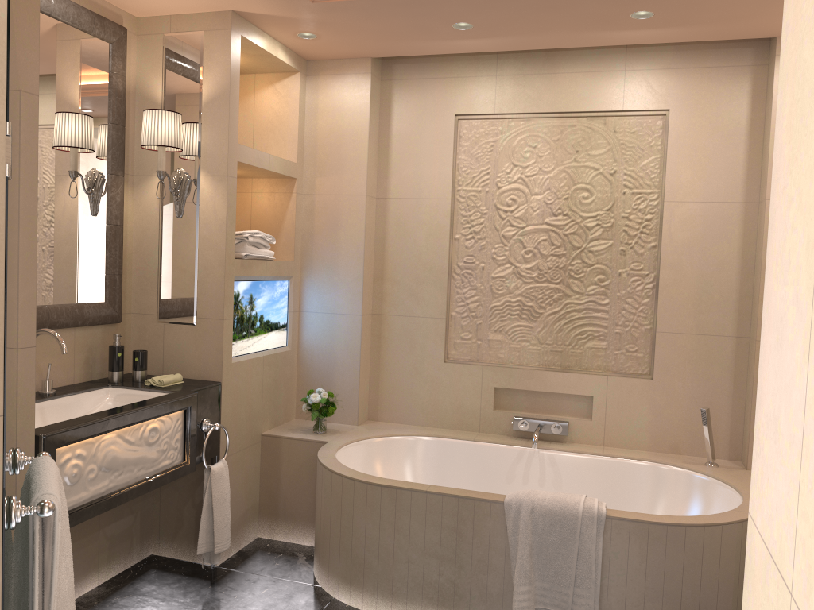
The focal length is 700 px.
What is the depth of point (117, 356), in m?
3.029
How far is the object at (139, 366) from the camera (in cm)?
310.7
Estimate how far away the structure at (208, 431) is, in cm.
305.0
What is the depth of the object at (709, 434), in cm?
327.4
